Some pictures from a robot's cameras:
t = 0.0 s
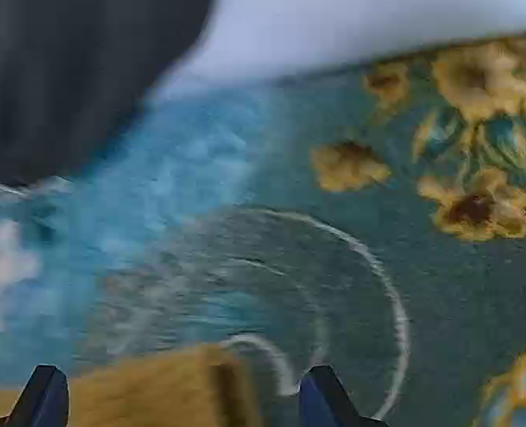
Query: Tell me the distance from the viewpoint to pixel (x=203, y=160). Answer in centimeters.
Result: 23.0 centimeters.
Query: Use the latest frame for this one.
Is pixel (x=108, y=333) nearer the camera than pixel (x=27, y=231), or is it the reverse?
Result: Pixel (x=108, y=333).
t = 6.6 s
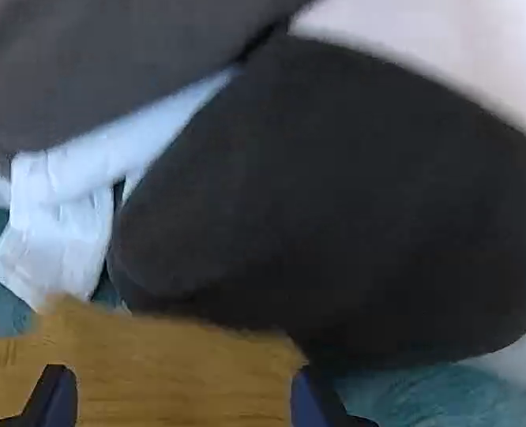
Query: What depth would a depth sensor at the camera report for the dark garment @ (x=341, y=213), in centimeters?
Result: 16.8 centimeters.
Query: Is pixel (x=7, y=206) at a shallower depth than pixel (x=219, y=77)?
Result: No.
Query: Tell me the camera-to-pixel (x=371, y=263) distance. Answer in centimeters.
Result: 17.1 centimeters.
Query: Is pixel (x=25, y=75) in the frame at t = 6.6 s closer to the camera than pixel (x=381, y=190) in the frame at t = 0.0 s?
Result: No.
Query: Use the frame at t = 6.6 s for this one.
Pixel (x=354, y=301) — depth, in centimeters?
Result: 17.7 centimeters.
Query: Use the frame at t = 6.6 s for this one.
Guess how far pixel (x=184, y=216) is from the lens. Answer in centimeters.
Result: 18.8 centimeters.
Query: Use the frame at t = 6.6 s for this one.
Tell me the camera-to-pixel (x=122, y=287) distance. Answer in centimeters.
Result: 20.9 centimeters.
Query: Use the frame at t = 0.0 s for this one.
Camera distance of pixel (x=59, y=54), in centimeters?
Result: 22.3 centimeters.
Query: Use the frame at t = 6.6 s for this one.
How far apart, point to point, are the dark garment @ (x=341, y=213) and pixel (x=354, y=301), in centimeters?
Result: 3.4 centimeters.
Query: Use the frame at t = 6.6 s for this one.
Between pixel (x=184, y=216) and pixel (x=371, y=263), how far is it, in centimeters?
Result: 7.4 centimeters.
